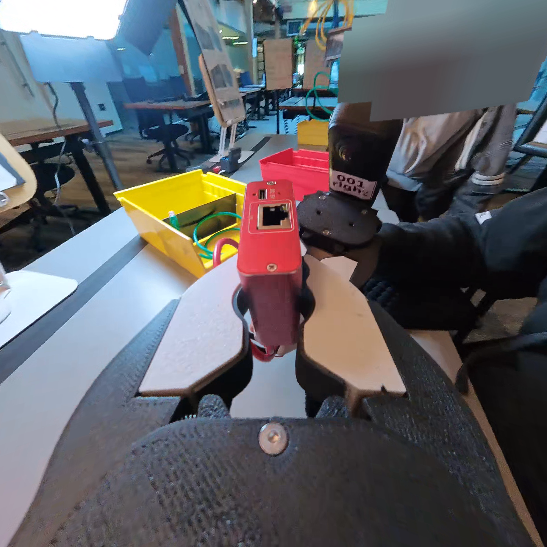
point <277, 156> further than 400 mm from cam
yes
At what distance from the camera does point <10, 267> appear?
approx. 1628 mm
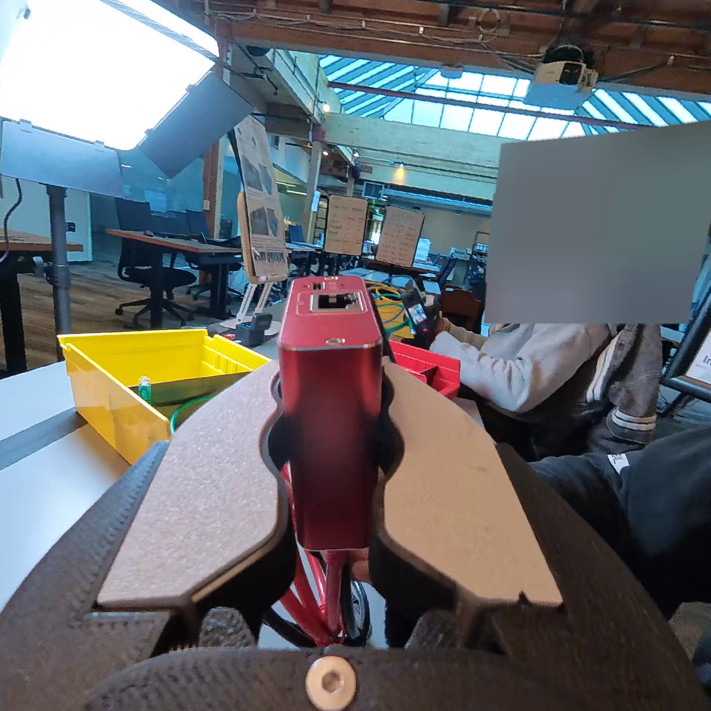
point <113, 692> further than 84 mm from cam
no
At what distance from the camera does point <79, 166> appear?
approx. 677 mm
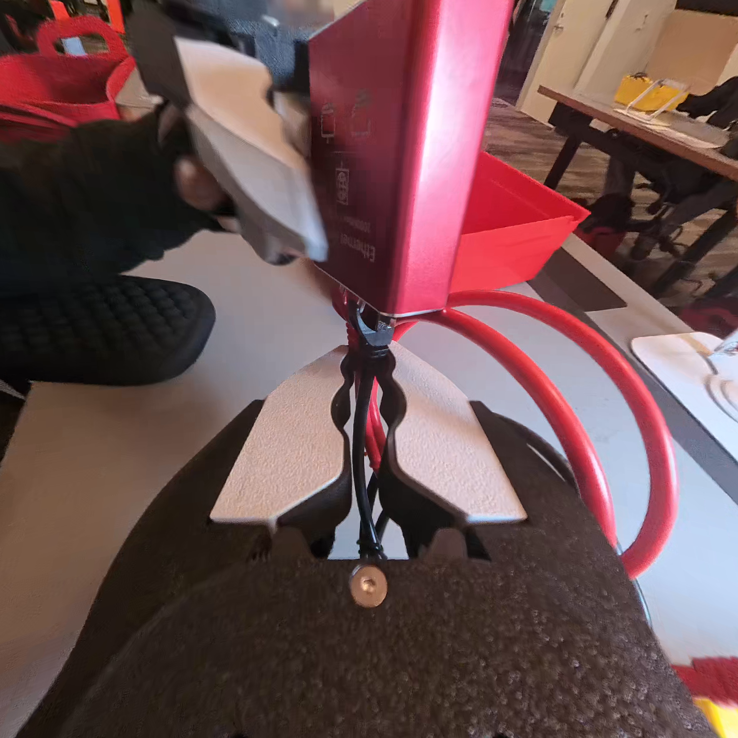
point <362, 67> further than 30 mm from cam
yes
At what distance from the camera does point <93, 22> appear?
approx. 709 mm
